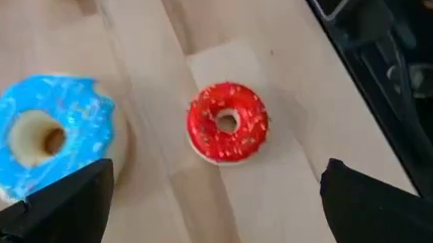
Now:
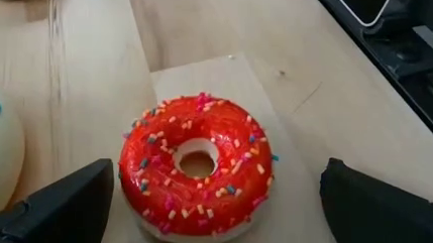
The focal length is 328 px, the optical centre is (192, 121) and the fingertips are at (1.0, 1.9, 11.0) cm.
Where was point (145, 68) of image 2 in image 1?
[181, 53]
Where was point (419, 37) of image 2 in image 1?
[358, 25]
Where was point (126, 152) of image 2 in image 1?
[190, 122]
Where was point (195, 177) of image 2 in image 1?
[229, 133]
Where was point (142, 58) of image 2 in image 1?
[178, 47]
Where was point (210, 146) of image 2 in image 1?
[234, 113]
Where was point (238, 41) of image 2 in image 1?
[243, 28]
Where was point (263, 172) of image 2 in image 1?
[265, 129]
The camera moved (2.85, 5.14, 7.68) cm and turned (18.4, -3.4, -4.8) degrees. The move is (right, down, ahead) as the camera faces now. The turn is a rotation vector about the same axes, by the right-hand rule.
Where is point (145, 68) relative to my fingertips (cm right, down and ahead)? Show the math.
Same point in image 1: (181, 53)
Lens distortion: small
Without the rotation = (181, 53) rotated by (-18.4, 3.4, 4.8) degrees = (202, 160)
Shift in y = 160 − 68 = 92 px
Pixels from centre = 160 − 121 = 39 px
Depth = (focal length × move down − pixels from centre × move ahead) ÷ shift = (328 × 5.14 − 39 × 7.68) ÷ 92 = (1685.92 − 299.52) ÷ 92 = 1386.4 ÷ 92 = 15.1 cm
Right of the camera = (x − centre x) × depth ÷ focal length = (145 − 192) × 15.1 ÷ 328 = -2.2 cm
Down from the camera = (y − centre y) × depth ÷ focal length = (68 − 121) × 15.1 ÷ 328 = -2.4 cm
From the fingertips = (right, down, depth) − fingertips = (-2.2, -2.4, 15.1) − (1.0, 1.9, 11.0) = (-3.2, -4.3, 4.1) cm
Between the fingers? no
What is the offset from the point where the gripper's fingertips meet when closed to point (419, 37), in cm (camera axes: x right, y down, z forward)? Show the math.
Same point in image 1: (358, 25)
Lens distortion: small
Without the rotation = (358, 25) rotated by (-18.4, 3.4, 4.8) degrees = (380, 146)
Shift in y = 146 − 37 = 109 px
Pixels from centre = 146 − 121 = 25 px
Depth = (focal length × move down − pixels from centre × move ahead) ÷ shift = (328 × 5.14 − 25 × 7.68) ÷ 109 = (1685.92 − 192) ÷ 109 = 1493.92 ÷ 109 = 13.7 cm
Right of the camera ≈ 9.6 cm
Down from the camera ≈ -3.6 cm
From the fingertips = (right, down, depth) − fingertips = (9.6, -3.6, 13.7) − (1.0, 1.9, 11.0) = (8.6, -5.5, 2.7) cm
Between the fingers? no
